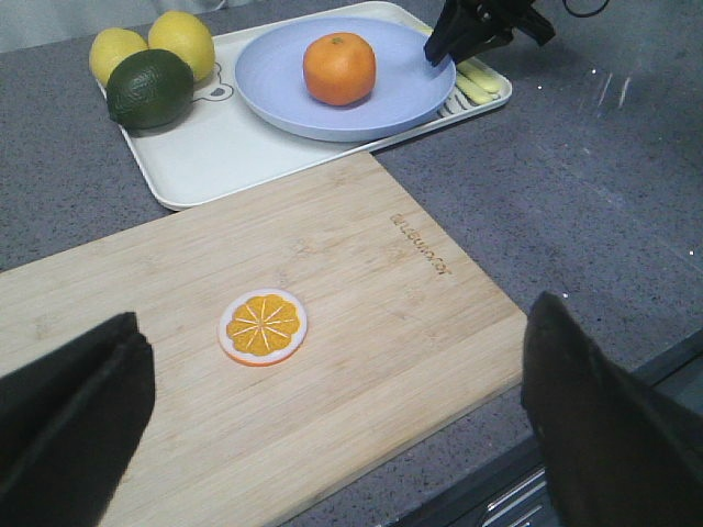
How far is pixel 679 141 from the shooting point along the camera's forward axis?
51.0 cm

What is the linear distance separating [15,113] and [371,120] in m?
0.352

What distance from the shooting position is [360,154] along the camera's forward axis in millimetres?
475

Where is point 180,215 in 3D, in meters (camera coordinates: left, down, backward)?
(0.133, -0.018, -0.420)

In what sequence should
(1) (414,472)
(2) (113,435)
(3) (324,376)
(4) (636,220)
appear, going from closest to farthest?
1. (2) (113,435)
2. (1) (414,472)
3. (3) (324,376)
4. (4) (636,220)

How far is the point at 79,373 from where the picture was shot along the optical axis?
8.0 cm

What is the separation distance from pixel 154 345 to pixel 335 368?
115mm

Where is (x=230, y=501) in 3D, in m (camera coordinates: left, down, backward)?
(0.063, 0.135, -0.279)

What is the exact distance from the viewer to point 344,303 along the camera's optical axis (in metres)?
0.365

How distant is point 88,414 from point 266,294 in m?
0.287

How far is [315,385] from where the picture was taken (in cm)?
32.4

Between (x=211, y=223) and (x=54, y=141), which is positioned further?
(x=54, y=141)

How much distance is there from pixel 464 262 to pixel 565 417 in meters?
0.304

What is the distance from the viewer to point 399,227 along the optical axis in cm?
41.3

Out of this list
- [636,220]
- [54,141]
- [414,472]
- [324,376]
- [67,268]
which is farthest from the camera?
[54,141]

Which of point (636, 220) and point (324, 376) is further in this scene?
point (636, 220)

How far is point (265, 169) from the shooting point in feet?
1.573

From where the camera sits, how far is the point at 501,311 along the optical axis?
1.182ft

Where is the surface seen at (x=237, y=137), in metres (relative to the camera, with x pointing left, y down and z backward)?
(0.109, -0.096, -0.514)

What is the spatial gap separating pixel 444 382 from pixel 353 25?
1.491 feet

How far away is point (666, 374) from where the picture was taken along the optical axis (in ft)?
1.225

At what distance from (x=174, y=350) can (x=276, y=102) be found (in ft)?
0.998

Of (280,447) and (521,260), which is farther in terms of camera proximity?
(521,260)
